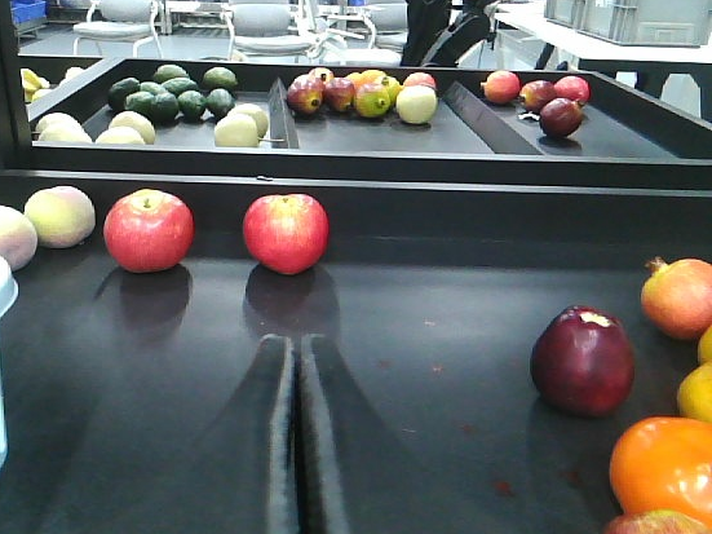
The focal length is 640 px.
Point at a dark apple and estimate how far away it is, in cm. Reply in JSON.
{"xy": [583, 361], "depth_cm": 49.3}
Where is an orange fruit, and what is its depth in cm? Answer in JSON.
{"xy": [664, 467], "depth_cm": 39.5}
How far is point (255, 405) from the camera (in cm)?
8.9
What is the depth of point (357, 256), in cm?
79.1
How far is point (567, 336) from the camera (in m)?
0.503
